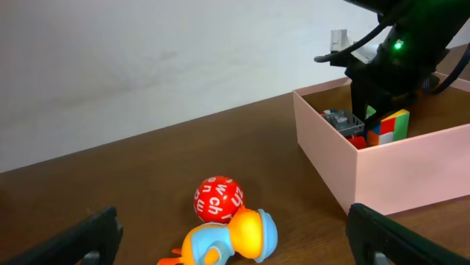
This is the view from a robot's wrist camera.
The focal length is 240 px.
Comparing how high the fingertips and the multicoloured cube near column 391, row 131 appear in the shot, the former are lower.
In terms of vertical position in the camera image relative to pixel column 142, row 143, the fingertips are further down.
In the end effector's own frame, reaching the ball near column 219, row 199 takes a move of 2 centimetres left, 13 centimetres down and 15 centimetres forward.
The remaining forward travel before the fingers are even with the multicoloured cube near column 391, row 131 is 22 centimetres.
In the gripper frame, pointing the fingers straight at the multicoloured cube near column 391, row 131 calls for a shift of 21 centimetres right and 7 centimetres down.
